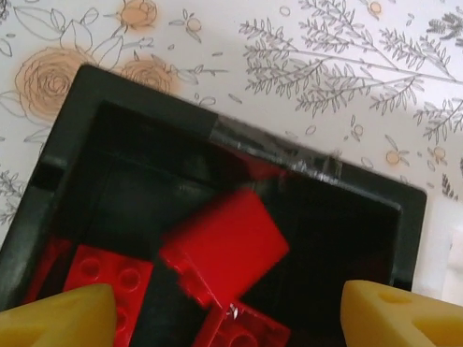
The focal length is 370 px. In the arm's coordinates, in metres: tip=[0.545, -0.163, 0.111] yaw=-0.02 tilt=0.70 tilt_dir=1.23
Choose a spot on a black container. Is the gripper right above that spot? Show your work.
Black container: pixel (334, 223)
Where the gripper would land: (197, 280)
Error right in the image ≈ 0.059 m
Error up in the image ≈ 0.022 m
Image right, in the arm's axes = (cos(yaw), sin(yaw)) = (cos(-0.02), sin(-0.02)) = (1.000, -0.020)
Image up, in the arm's axes = (-sin(yaw), cos(yaw)) = (0.020, 1.000)
Move = error right × image right + error up × image up = 0.059 × (1.000, -0.020) + 0.022 × (0.020, 1.000) = (0.059, 0.021) m
Goal = tip + move = (0.545, -0.163) + (0.059, 0.021) = (0.604, -0.142) m
Distance to move = √(0.059² + 0.021²) = 0.063 m
Lined up (within 0.02 m)? 0.063 ≥ 0.02, so no
